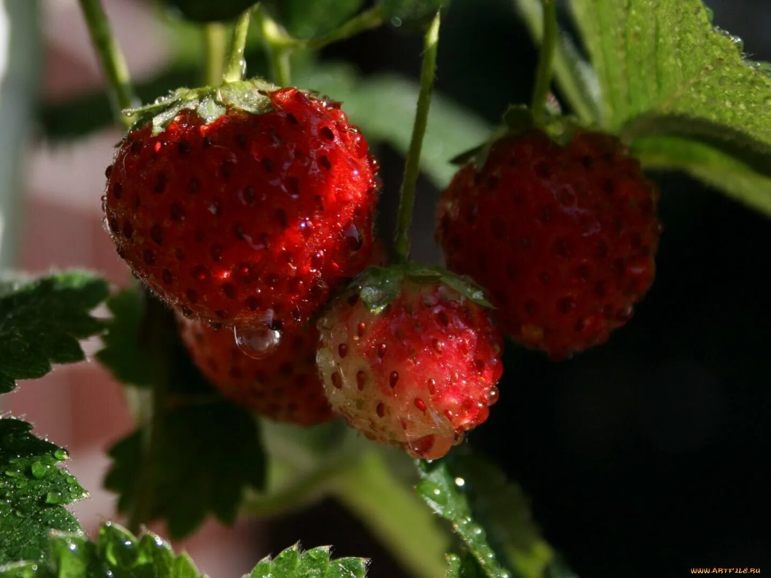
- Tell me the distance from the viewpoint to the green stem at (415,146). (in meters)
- About 0.124 m.
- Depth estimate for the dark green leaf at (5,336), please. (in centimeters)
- I'd estimate 12.9 cm.
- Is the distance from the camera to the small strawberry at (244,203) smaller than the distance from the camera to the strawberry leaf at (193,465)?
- yes
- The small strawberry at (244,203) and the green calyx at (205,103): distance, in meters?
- Best guess: 0.010 m.
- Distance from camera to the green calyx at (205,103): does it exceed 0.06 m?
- yes
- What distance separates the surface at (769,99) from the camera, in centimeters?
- Roughly 11.5 cm.
